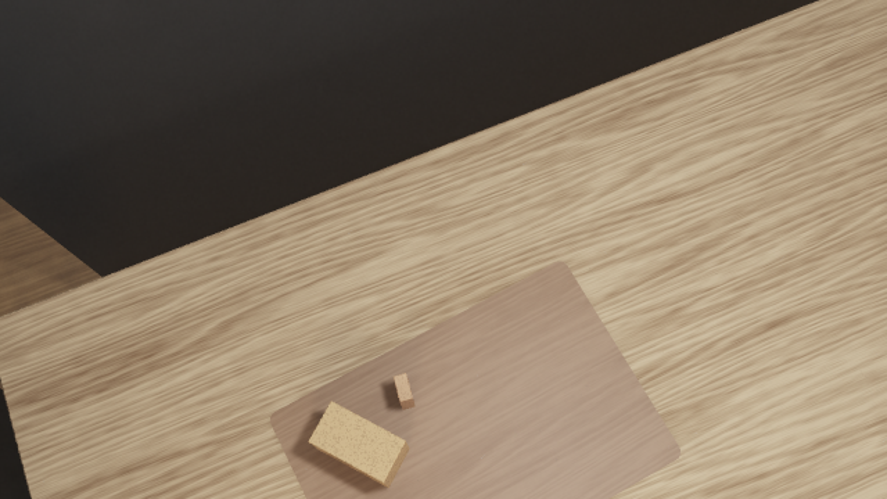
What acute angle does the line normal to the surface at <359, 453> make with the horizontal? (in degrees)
Approximately 90°.
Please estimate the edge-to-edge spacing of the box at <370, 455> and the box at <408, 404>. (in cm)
Approximately 3 centimeters.
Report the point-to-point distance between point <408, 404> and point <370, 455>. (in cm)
Approximately 8 centimeters.
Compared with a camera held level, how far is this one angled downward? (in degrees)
Approximately 71°.
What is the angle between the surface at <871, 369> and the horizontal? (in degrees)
Approximately 0°.
